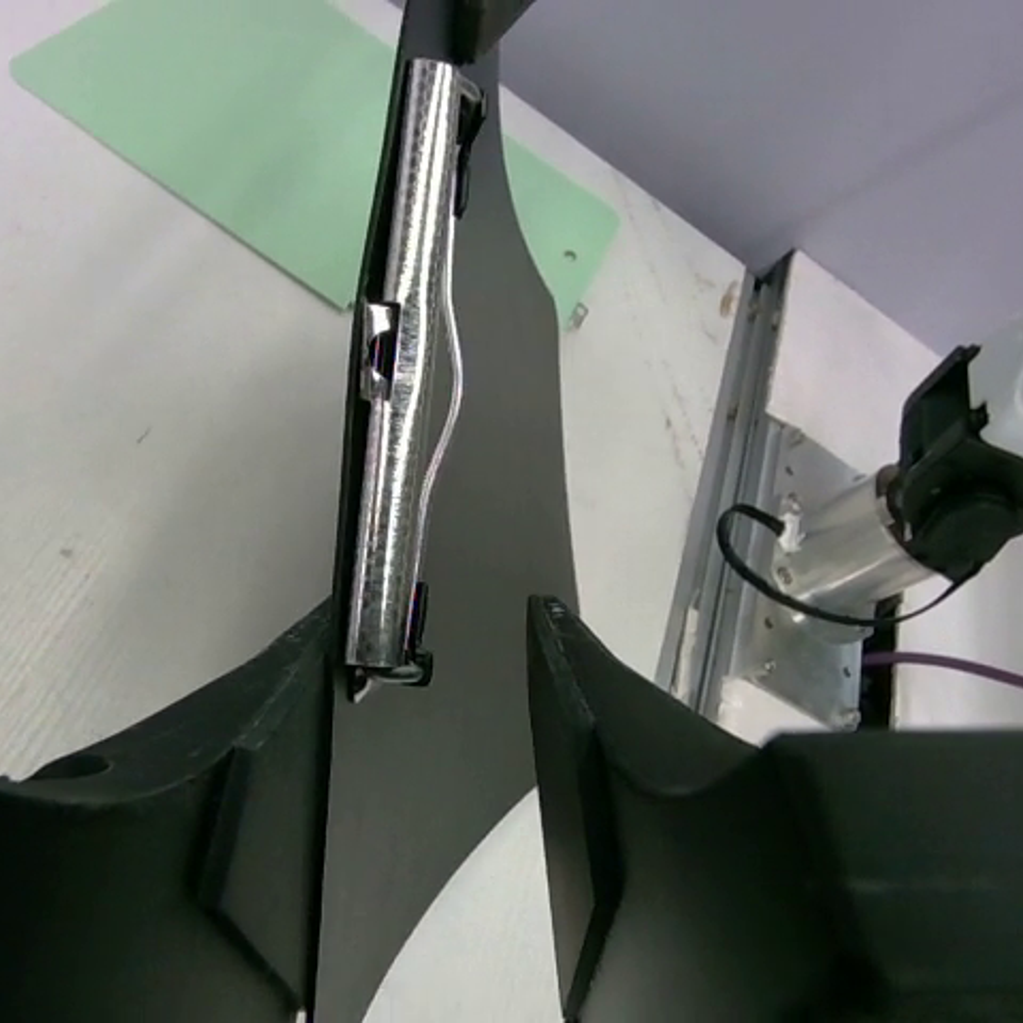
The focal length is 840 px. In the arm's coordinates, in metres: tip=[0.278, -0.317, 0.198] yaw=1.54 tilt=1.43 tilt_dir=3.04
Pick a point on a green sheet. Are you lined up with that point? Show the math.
Green sheet: at (248, 105)
Spot straight below the gripper: (219, 815)
Error right in the picture ≈ -0.044 m (as if seen from straight overhead; perspective puts the point's pixel right of the landing spot)
Error up in the picture ≈ 0.382 m
Picture right, in the arm's axes = (cos(yaw), sin(yaw)) = (cos(1.54), sin(1.54)) = (0.031, 1.000)
Picture up, in the arm's axes = (-sin(yaw), cos(yaw)) = (-1.000, 0.031)
Move = error right * picture right + error up * picture up = -0.044 * (0.031, 1.000) + 0.382 * (-1.000, 0.031) = (-0.383, -0.032) m
Goal = tip + move = (0.278, -0.317) + (-0.383, -0.032) = (-0.105, -0.349) m
Distance to move = sqrt((-0.383)^2 + (-0.032)^2) = 0.384 m
Lined up (within 0.02 m)? 0.384 >= 0.02, so no
